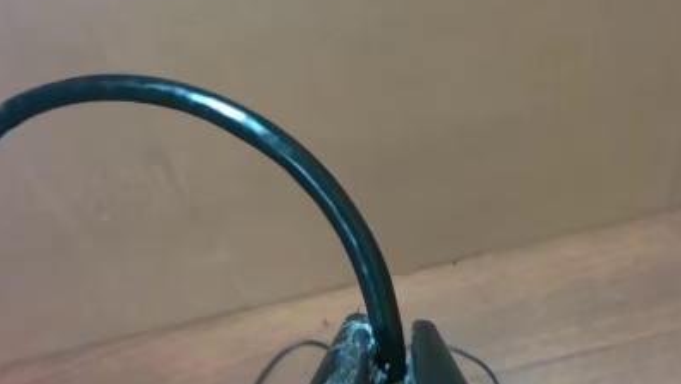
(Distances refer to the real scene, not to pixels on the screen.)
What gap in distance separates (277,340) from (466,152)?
0.359 m

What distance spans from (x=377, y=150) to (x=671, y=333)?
41.3cm

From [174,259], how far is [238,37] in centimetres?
33.1

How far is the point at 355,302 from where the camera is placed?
78.9cm

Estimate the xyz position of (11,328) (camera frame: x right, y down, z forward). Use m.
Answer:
(-0.436, 0.179, 0.814)

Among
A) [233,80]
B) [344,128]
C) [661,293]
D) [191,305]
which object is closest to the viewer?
[233,80]

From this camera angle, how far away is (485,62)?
0.576 meters

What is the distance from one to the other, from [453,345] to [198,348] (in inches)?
13.64

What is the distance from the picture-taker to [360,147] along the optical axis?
645 millimetres

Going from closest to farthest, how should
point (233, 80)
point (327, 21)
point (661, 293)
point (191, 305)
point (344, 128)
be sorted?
1. point (327, 21)
2. point (233, 80)
3. point (344, 128)
4. point (661, 293)
5. point (191, 305)

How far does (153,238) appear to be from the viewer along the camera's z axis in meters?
0.722

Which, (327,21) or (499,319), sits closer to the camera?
(327,21)

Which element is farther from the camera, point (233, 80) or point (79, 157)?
point (79, 157)

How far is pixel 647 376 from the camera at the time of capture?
0.615 m

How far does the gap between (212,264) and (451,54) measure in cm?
41.5

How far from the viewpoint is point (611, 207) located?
0.747 m

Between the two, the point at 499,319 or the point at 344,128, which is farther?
the point at 499,319

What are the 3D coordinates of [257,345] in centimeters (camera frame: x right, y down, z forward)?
(-10.8, 20.2, 78.3)

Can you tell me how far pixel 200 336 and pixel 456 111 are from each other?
18.75 inches

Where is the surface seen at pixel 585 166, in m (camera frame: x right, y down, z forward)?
(0.317, -0.033, 0.690)

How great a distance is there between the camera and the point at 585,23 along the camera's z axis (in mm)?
549

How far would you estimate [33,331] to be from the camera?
0.824 metres

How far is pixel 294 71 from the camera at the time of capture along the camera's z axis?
22.56 inches
